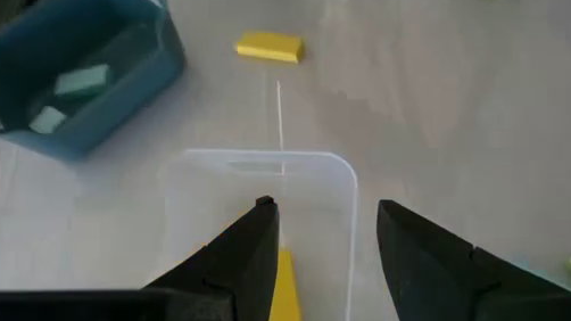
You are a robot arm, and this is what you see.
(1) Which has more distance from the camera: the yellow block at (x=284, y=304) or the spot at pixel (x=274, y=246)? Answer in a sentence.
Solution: The yellow block at (x=284, y=304) sits farther back.
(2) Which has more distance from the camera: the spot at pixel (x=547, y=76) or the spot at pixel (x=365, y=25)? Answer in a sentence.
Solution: The spot at pixel (x=365, y=25) sits farther back.
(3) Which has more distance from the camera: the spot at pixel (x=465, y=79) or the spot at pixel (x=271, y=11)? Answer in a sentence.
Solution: The spot at pixel (x=271, y=11) sits farther back.
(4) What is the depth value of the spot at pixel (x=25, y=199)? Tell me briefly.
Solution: Maybe 0.385 metres.
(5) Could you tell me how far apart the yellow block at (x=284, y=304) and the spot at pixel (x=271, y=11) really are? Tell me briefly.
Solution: Roughly 0.326 metres.
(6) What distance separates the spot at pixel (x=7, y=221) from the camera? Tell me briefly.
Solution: Approximately 0.377 metres.
